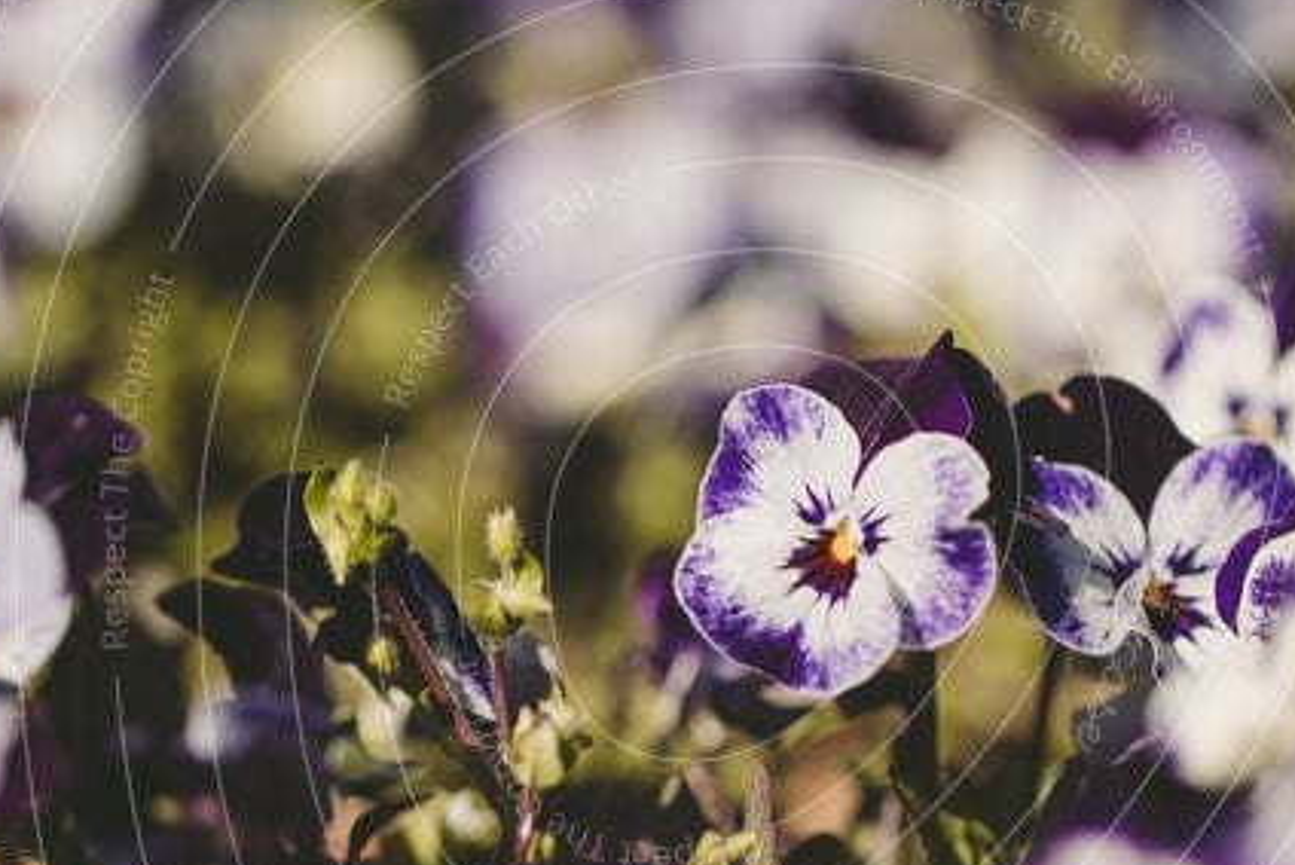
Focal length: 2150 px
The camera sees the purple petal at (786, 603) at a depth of 18.7 cm.
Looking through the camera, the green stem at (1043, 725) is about 18.9 cm away.
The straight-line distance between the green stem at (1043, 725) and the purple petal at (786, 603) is 2.5 cm.
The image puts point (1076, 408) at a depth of 18.7 cm.
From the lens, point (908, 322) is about 18.8 cm away.
